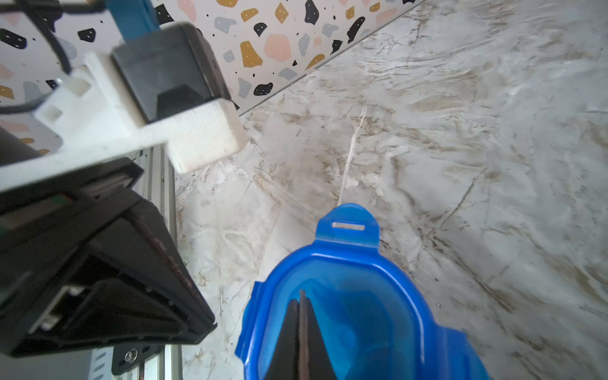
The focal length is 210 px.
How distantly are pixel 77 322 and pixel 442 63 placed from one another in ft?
1.529

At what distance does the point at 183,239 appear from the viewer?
33.7 centimetres

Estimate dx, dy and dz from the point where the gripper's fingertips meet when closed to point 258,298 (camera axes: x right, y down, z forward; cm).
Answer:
(-2.1, 0.0, 1.0)

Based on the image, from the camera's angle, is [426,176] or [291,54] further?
[291,54]

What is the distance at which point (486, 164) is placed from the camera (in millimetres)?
244

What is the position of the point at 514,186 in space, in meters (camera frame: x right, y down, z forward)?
(0.227, -0.002, 0.225)

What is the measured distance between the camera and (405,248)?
0.231 m

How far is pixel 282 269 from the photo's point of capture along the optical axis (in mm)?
109

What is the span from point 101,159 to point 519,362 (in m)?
0.294

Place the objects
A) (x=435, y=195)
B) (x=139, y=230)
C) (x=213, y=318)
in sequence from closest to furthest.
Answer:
(x=139, y=230) < (x=213, y=318) < (x=435, y=195)

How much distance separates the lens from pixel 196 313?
0.114 meters

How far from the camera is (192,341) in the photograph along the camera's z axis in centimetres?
11.9

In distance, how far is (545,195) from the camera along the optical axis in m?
0.213

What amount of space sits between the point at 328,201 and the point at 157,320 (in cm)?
21.3

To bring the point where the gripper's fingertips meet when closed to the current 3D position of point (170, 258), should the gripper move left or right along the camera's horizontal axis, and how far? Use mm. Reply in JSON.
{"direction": "left", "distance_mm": 67}

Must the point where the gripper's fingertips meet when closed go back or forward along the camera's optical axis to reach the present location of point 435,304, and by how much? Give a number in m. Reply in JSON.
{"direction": "forward", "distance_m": 0.106}

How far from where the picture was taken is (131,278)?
9.4cm

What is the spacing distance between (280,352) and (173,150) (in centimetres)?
7.3

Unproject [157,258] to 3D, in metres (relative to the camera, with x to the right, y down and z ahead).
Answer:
(-0.067, 0.031, 0.101)

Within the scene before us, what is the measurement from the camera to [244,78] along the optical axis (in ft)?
1.570

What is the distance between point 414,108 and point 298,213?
22.1 cm

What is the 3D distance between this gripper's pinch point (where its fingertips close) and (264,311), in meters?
0.019

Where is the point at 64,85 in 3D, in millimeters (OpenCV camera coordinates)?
(-86, -35, 78)

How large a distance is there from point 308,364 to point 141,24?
117 mm

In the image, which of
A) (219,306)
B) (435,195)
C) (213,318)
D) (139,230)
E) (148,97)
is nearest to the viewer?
(148,97)

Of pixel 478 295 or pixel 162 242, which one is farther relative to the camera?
pixel 478 295

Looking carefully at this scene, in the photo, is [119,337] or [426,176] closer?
[119,337]
